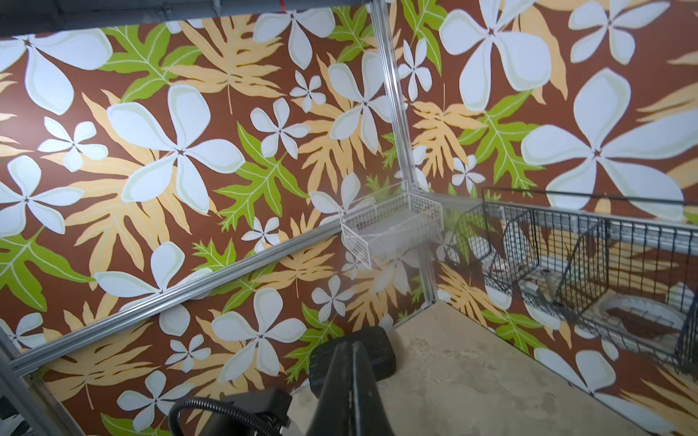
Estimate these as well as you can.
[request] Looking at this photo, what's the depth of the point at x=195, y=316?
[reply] 627 mm
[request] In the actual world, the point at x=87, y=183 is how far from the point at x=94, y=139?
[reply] 85 mm
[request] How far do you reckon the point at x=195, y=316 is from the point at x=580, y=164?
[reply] 877 mm
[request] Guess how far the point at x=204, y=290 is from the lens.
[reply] 602 mm
